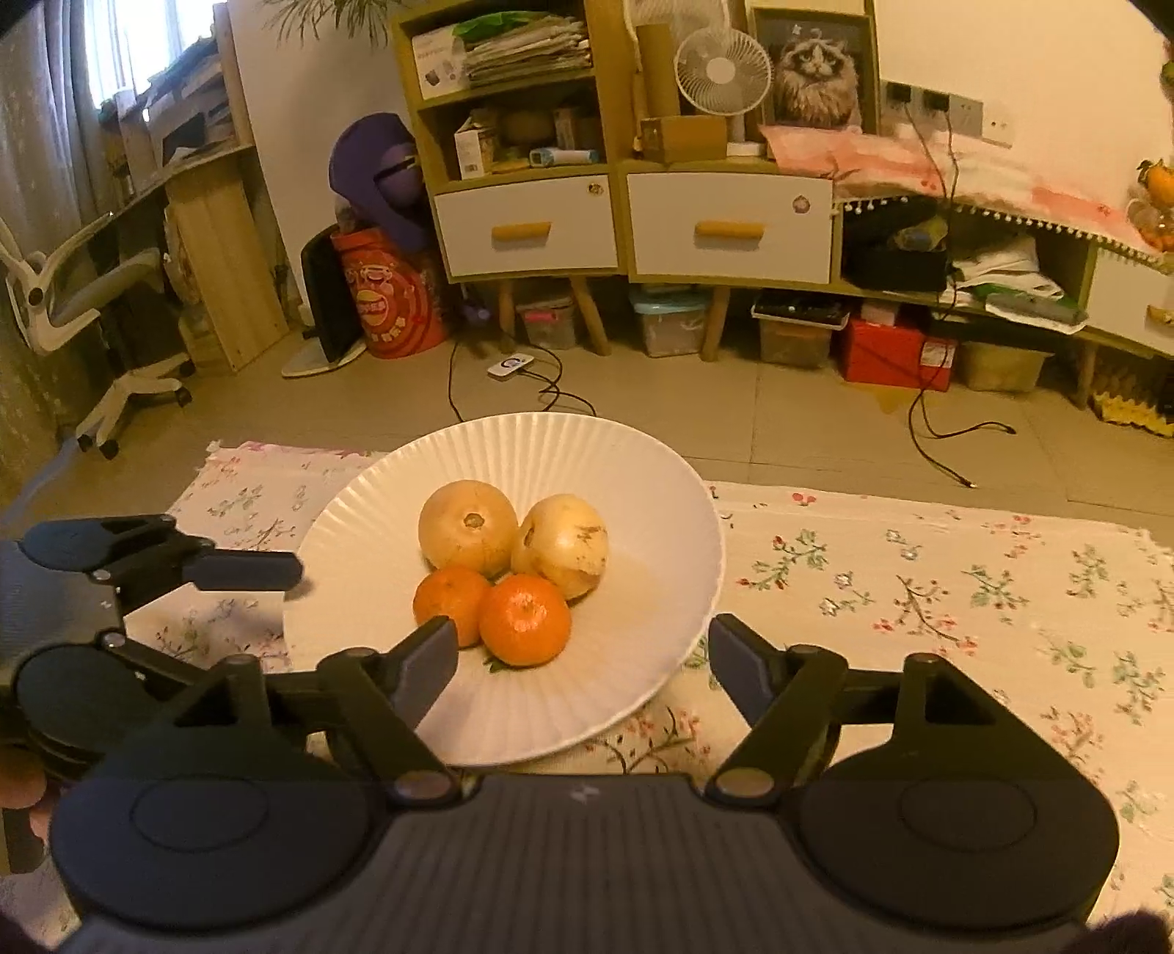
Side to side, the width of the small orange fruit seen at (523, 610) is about 38 mm.
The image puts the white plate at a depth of 222 mm.
